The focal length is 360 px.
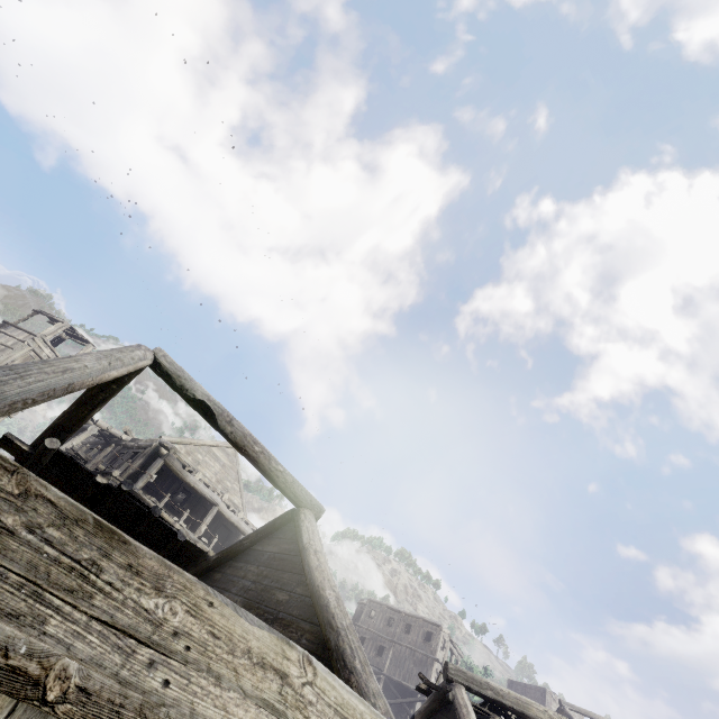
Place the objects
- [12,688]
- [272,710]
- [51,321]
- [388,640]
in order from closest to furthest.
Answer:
[12,688] → [272,710] → [51,321] → [388,640]

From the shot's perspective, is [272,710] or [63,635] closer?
[63,635]

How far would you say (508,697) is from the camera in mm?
9680

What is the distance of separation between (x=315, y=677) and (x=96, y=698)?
1.53 m

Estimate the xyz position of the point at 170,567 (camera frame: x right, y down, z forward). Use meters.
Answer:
(-1.29, 1.42, 2.44)

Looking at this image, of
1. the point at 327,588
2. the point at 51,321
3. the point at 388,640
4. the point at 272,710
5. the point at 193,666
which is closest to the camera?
the point at 193,666

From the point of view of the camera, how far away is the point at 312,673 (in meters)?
2.83

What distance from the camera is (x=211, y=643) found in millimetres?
2459

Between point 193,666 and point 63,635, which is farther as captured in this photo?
point 193,666

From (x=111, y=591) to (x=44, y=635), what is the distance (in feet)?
1.09

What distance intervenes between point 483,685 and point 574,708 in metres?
30.2

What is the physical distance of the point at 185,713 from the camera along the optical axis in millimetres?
2174

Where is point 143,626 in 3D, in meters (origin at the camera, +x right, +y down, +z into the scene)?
(-1.35, 1.67, 2.25)

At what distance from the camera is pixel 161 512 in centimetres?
841

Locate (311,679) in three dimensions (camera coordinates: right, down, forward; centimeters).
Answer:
(-37, 250, 281)

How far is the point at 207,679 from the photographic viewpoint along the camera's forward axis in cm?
237

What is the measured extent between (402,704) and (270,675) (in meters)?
42.7

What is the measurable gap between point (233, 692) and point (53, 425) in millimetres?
7755

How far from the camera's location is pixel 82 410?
748 centimetres

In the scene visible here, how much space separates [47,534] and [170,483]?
75.1 feet

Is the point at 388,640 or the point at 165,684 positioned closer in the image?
the point at 165,684

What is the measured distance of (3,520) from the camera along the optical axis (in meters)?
2.03

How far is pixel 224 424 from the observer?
7.59m
